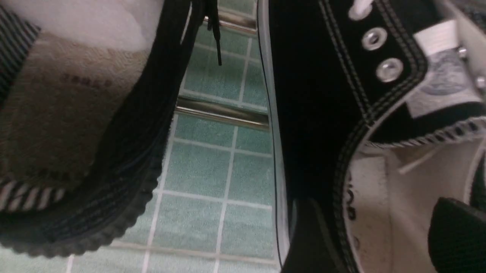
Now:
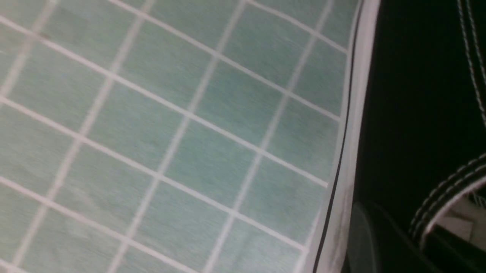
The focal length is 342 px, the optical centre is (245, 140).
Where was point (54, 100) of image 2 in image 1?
out of view
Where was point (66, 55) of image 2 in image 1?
out of view
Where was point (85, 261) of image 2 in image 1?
out of view
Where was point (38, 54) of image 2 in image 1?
out of view
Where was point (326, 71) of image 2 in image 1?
out of view
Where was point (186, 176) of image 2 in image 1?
out of view
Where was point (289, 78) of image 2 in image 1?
out of view
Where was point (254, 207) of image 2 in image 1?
out of view
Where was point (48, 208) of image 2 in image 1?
out of view
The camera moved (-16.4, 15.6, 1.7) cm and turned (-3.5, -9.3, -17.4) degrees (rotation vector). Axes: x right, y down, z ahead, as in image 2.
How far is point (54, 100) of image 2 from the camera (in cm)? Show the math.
Same point in image 1: out of view, so can't triangulate
Depth ≈ 19.6 cm
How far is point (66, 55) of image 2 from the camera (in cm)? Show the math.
Same point in image 1: out of view, so can't triangulate
Depth ≈ 19.8 cm
